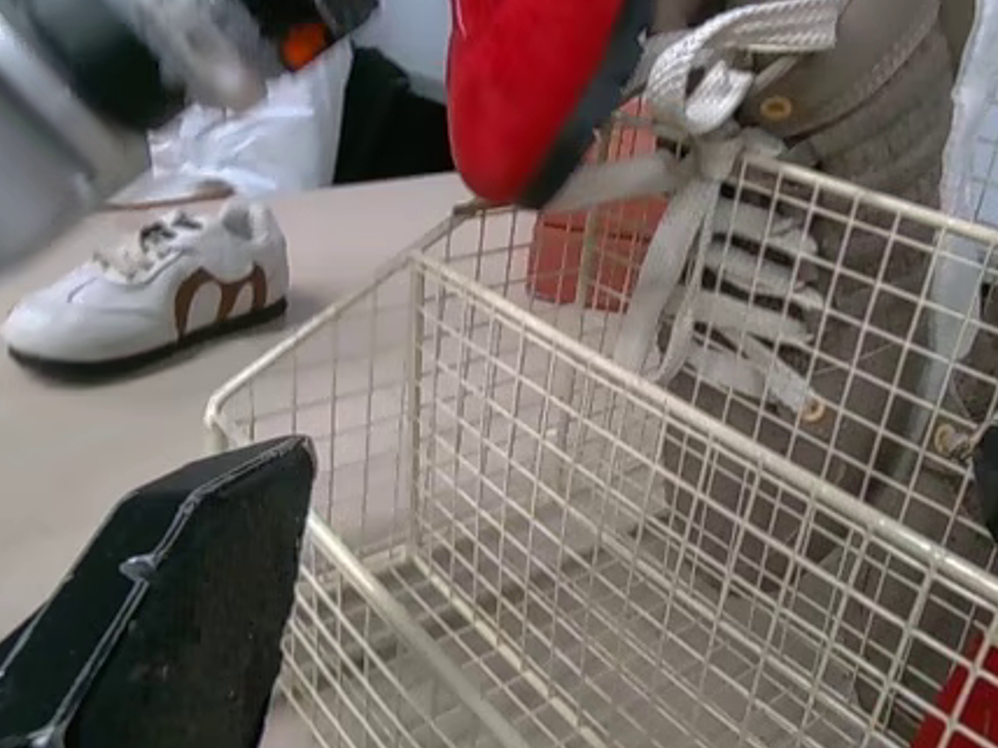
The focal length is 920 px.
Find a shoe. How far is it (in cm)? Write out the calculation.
Position in the image: (192, 278)
Edges: (126, 243), (167, 355)
Apparent size = √((167 − 126)² + (355 − 243)²) = 119 px
Actual size ≈ 6.2 cm
Distance = focal length × actual size / apparent size = 920 × 6.2 / 119 = 47.9 cm
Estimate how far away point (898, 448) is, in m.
0.254
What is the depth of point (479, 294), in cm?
23.2
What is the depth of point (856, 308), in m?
0.248
